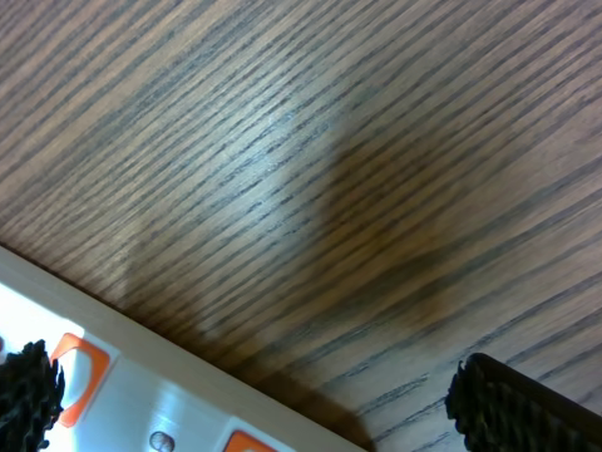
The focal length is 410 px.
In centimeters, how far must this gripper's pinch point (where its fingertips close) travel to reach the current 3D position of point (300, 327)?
3.1

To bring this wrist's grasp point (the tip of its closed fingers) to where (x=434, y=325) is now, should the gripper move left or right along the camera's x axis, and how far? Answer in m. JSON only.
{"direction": "right", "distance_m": 0.047}

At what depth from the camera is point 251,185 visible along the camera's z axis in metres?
0.120

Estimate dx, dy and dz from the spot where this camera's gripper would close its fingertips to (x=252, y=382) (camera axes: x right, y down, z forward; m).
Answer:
(-0.007, 0.015, 0.032)

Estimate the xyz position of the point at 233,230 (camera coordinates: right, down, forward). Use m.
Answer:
(-0.020, 0.001, 0.122)

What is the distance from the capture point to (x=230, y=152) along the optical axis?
119 millimetres

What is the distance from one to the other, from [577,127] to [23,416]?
0.483ft

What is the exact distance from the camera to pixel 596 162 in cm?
11.4

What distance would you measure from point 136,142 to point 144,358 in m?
0.064

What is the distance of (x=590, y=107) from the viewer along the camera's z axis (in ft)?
0.368

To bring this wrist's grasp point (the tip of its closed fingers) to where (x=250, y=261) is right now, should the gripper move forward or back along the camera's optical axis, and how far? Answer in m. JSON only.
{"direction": "forward", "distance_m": 0.028}

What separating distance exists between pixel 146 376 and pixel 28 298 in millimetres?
41

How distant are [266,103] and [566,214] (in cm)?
8.8

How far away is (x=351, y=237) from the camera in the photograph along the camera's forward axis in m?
0.120

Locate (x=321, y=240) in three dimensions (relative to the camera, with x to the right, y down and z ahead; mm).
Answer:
(6, 4, 120)

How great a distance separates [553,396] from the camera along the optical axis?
75 millimetres

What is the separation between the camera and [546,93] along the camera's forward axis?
0.112 meters

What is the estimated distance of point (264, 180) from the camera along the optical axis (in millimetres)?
119

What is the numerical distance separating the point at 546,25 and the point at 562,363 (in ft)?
0.301

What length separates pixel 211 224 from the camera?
122 millimetres

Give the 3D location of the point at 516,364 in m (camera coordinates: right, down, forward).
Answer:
(0.061, 0.040, 0.121)

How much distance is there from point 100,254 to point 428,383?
0.108 metres
